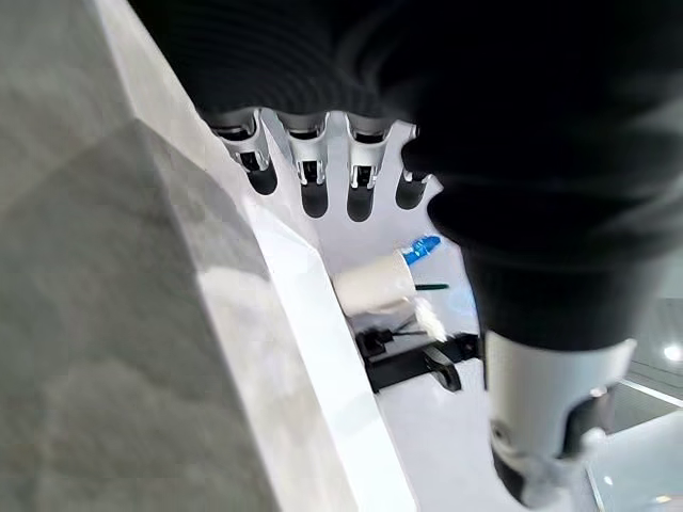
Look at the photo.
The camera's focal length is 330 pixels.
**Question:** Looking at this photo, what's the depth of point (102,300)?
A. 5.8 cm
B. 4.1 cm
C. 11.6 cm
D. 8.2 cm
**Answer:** D

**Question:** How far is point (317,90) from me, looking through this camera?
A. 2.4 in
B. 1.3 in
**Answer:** A

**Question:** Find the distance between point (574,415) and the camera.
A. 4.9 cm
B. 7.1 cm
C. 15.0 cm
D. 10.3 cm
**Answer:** B

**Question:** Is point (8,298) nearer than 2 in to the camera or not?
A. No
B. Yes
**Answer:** A

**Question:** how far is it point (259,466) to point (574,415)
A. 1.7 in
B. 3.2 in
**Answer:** B

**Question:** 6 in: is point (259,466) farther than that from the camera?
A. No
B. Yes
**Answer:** A

